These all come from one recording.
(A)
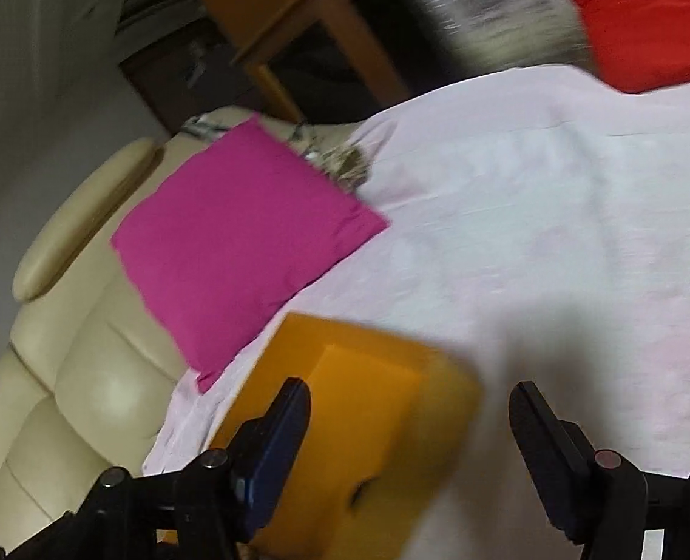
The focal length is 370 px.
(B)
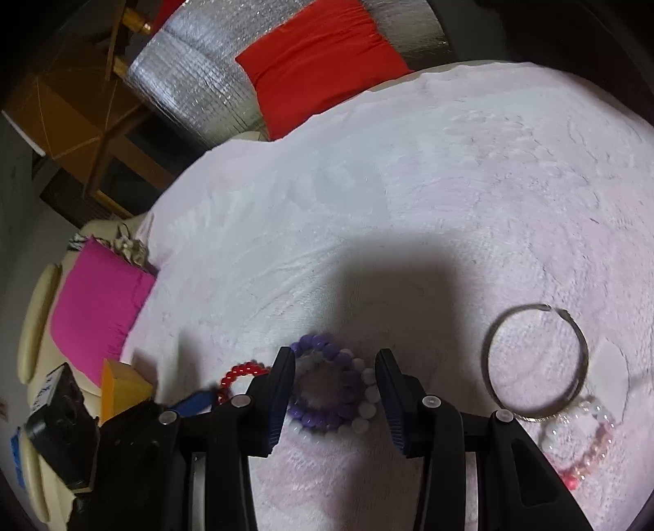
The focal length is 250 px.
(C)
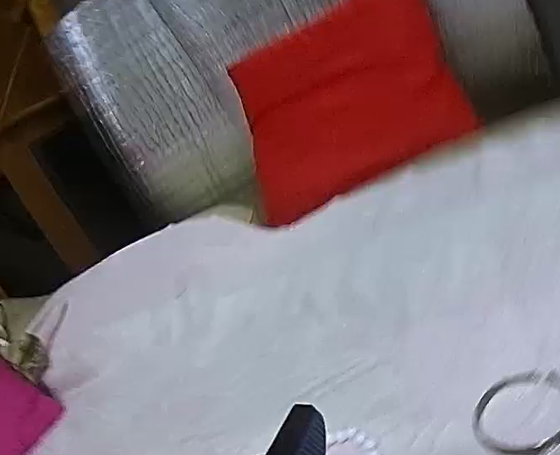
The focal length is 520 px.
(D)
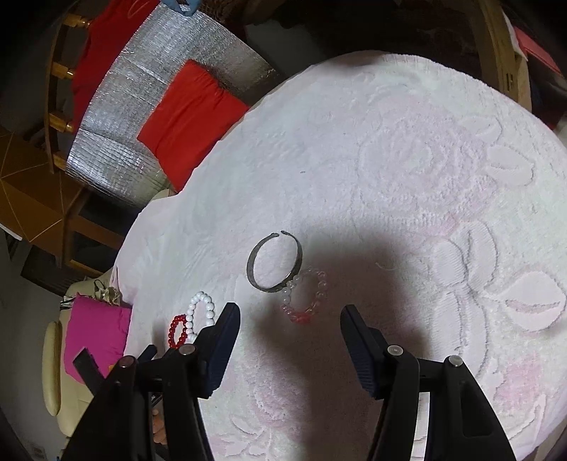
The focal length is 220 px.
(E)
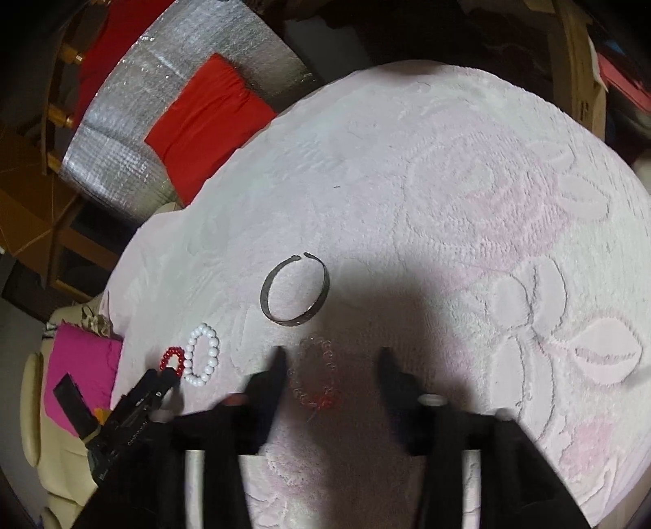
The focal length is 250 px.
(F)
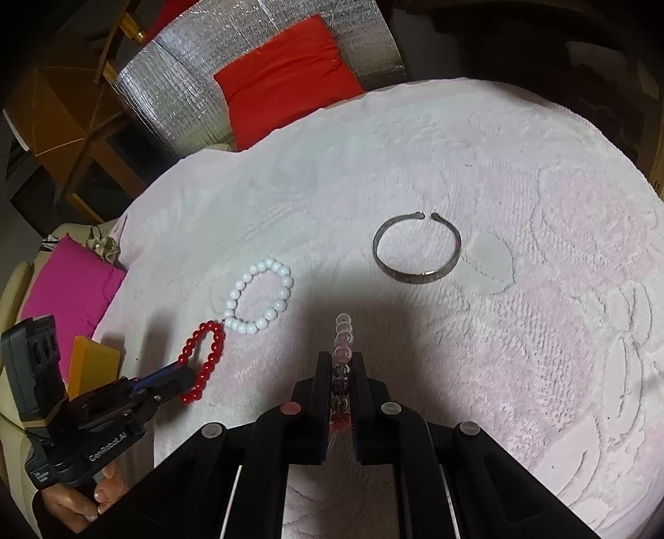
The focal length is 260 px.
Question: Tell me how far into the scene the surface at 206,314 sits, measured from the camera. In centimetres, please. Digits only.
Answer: 22.1

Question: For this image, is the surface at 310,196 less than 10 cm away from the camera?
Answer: Nope

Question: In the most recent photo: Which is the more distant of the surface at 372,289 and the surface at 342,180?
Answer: surface at 342,180

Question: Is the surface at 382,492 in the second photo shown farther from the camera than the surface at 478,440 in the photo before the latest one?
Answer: Yep

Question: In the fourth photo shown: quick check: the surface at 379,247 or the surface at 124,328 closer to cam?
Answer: surface at 379,247

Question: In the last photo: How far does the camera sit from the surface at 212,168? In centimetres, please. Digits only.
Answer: 49.9

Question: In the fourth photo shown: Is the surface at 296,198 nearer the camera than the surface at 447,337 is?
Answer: Nope

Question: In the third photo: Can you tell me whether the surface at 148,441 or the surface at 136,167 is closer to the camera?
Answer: surface at 148,441

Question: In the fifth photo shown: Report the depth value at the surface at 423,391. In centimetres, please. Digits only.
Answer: 9.2

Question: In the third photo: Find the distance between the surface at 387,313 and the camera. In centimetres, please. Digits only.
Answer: 43.2

